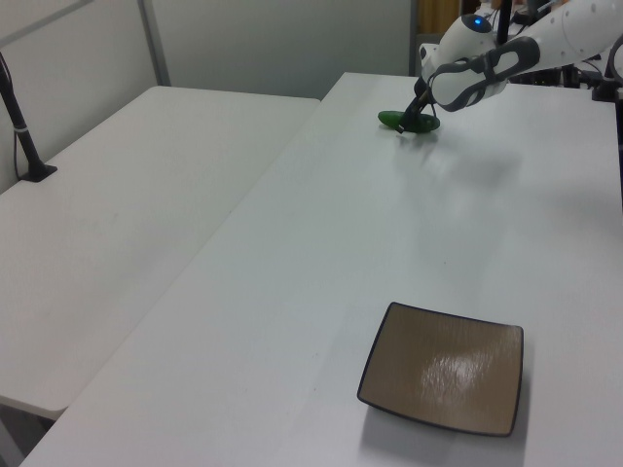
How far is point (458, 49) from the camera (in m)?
1.300
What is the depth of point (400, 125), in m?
1.527
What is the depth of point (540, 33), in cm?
110.1
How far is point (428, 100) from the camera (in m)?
1.453
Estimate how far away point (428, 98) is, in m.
1.447
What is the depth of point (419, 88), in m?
1.445
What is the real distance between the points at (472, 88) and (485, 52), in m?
0.121
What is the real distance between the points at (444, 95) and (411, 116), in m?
0.209
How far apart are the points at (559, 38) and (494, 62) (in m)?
0.124
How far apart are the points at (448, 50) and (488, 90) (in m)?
0.130
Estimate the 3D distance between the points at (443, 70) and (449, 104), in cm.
7.2
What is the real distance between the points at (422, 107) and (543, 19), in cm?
42.0
